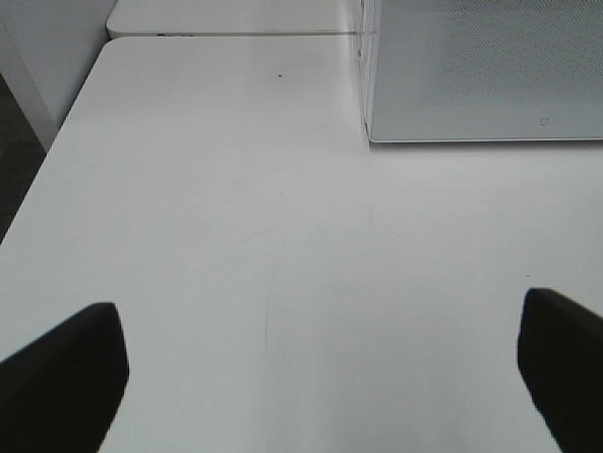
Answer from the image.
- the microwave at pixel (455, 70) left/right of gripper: Right
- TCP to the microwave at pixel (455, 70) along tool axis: 37.9 centimeters
